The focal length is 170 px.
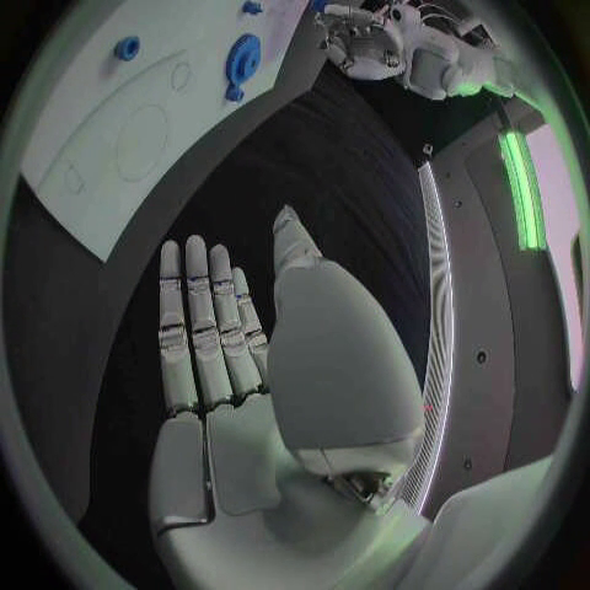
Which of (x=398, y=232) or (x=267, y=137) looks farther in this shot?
(x=398, y=232)

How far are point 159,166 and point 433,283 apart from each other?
6.131ft

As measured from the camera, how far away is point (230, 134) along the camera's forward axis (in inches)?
9.83

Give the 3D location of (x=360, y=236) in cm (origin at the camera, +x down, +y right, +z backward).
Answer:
(-28.0, 42.1, -91.8)

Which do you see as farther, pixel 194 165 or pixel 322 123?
pixel 322 123

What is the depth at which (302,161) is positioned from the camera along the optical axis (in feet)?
2.792

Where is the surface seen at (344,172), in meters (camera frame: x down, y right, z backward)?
(-0.676, 0.375, -0.992)

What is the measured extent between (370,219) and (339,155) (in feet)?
1.466

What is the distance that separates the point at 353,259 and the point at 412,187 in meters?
1.666

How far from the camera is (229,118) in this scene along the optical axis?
0.207m

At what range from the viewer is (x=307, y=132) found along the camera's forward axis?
0.937 m

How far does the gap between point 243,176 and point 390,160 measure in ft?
5.682

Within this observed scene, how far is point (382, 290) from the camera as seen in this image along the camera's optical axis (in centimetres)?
91.2

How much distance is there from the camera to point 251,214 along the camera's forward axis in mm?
663

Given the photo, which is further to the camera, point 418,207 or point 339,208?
point 418,207

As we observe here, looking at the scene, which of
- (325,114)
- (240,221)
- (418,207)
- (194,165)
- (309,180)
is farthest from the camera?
(418,207)

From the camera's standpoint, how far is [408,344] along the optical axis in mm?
929

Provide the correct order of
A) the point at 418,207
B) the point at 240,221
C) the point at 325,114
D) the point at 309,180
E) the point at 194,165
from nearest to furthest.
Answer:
1. the point at 194,165
2. the point at 240,221
3. the point at 309,180
4. the point at 325,114
5. the point at 418,207

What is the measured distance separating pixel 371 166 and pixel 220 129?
146.4 cm

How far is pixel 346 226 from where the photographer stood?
2.892ft

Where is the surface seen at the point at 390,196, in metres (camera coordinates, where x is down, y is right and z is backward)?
(-0.702, 0.883, -1.215)

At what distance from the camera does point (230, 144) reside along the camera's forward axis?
276 millimetres

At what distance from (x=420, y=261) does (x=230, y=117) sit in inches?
65.22
